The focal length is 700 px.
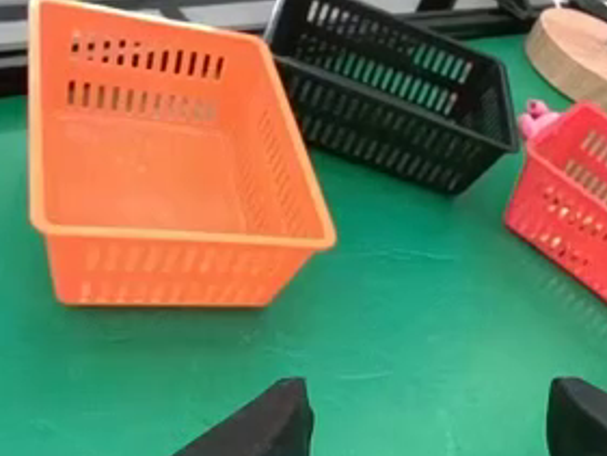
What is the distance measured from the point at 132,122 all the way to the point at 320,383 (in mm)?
177

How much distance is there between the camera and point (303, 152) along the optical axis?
0.33m

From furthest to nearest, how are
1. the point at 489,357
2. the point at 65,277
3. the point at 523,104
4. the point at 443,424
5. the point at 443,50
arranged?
the point at 523,104
the point at 443,50
the point at 489,357
the point at 443,424
the point at 65,277

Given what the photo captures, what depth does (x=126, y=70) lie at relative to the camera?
0.38m

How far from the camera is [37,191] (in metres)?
0.26

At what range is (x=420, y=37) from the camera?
476 mm

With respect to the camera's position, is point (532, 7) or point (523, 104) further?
point (532, 7)

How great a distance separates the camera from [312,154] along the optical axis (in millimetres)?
434

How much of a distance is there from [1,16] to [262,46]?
1.45 meters

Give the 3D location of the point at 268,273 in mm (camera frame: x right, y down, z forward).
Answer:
(-14, 20, 304)

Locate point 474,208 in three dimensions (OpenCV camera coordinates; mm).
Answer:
(111, -12, 450)

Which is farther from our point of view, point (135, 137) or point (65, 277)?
point (135, 137)

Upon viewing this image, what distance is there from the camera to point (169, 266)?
11.27 inches

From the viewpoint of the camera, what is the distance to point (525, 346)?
0.37 m

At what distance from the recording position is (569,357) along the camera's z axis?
0.38 meters

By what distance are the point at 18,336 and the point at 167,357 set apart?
0.06 m

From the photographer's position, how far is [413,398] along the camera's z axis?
0.32 metres

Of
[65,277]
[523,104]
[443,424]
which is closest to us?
[65,277]

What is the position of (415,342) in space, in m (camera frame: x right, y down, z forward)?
(0.057, 0.058, 0.350)

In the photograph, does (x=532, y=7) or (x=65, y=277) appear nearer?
(x=65, y=277)

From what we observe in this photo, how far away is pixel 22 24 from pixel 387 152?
4.697 feet

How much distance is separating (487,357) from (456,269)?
62 millimetres

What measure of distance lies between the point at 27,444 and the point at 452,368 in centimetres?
19.8
